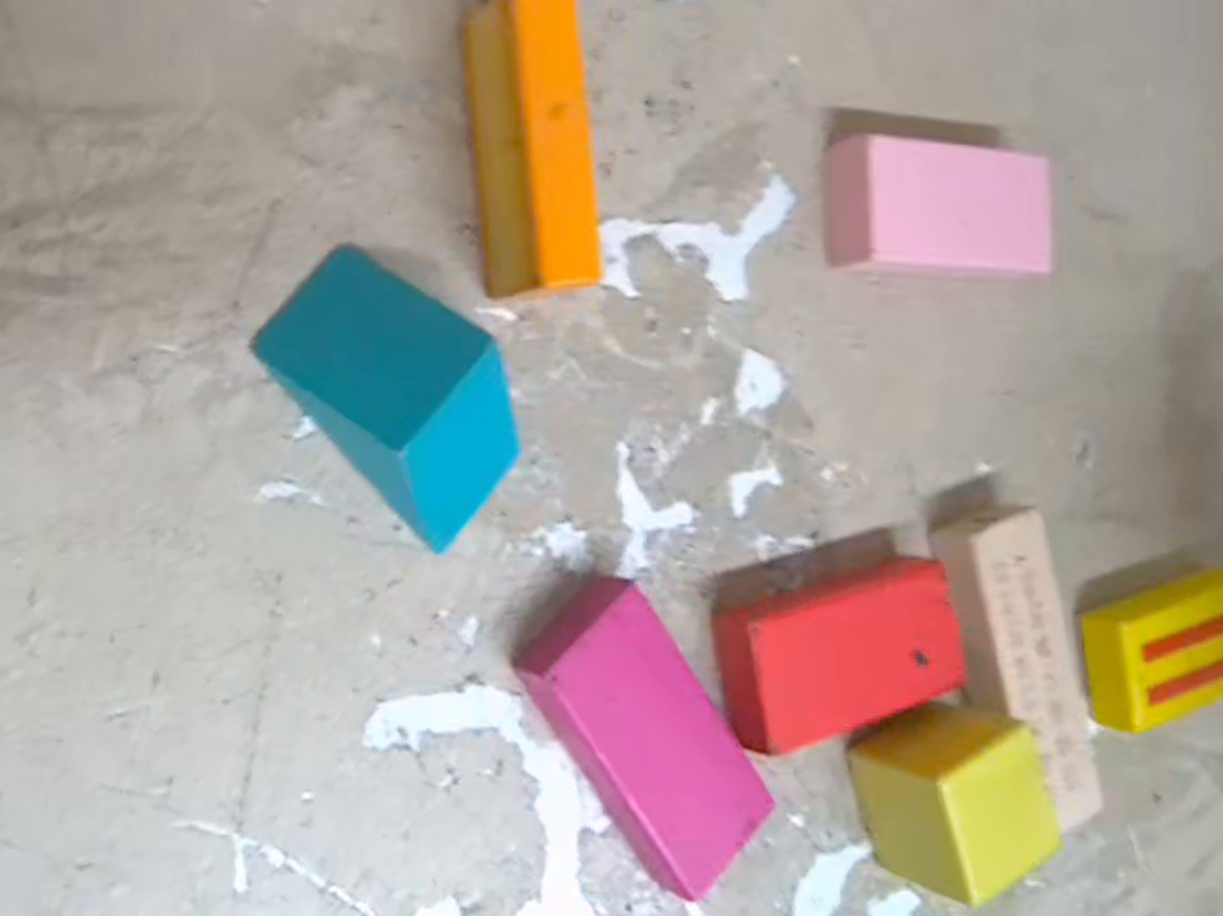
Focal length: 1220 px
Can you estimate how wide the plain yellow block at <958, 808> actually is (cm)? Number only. 4.1
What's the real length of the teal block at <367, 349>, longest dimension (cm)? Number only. 5.5
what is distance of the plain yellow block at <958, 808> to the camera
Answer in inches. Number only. 10.6
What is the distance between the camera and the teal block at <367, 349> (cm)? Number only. 23.8
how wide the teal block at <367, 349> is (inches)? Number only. 1.3
